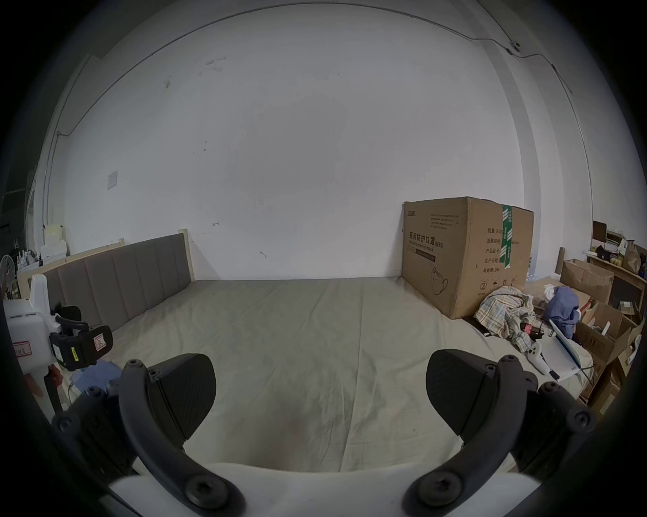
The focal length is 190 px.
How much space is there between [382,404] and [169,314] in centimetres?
94.7

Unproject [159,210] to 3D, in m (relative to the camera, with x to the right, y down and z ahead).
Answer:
(-1.315, -0.384, 1.131)

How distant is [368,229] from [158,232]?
5.324ft

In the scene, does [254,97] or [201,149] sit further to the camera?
[201,149]

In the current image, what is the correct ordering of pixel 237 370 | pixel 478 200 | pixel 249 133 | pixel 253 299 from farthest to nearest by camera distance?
1. pixel 249 133
2. pixel 253 299
3. pixel 478 200
4. pixel 237 370

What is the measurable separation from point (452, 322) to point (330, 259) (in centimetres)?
81.3

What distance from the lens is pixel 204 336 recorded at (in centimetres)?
58.5

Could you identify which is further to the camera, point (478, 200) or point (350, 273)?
point (350, 273)

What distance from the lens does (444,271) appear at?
73.9 centimetres

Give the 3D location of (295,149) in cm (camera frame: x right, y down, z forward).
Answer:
(-17.6, -68.9, 107.4)

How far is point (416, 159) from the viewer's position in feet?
3.529

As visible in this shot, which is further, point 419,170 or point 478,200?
point 419,170

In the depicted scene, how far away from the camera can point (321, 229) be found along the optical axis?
1197 mm

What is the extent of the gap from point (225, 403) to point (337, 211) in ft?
3.626

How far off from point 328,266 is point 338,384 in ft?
2.876

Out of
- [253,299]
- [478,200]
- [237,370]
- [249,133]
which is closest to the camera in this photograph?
[237,370]

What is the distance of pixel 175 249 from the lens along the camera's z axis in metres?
1.030

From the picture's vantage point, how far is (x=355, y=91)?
0.960m

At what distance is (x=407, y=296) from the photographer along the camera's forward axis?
919 millimetres

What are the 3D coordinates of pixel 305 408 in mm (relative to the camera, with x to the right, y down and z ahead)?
(-41, 336, 342)

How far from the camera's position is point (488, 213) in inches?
22.04

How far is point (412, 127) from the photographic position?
101.6cm

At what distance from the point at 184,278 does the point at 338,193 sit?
1202 millimetres
